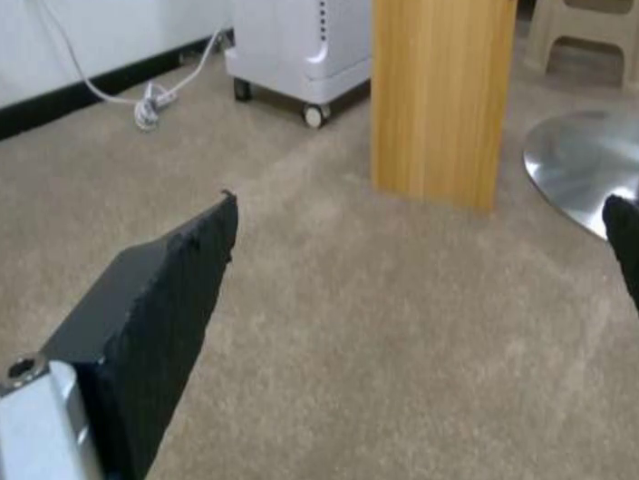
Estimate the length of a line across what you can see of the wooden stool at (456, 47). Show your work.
True span ≈ 22.8 cm
Edge pixels: (372, 46), (512, 48)
Span in the image = √((512 - 372)² + (48 - 46)²) = 140 px
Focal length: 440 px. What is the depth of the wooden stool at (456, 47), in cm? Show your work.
Depth = focal length × true span / span in the image = 440 × 22.8 / 140 = 71.7 cm
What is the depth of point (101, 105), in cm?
112.4
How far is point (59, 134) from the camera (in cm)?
99.1
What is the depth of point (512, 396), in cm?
51.0
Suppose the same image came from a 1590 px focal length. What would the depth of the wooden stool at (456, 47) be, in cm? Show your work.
Depth = focal length × true span / span in the image = 1590 × 22.8 / 140 = 258.9 cm
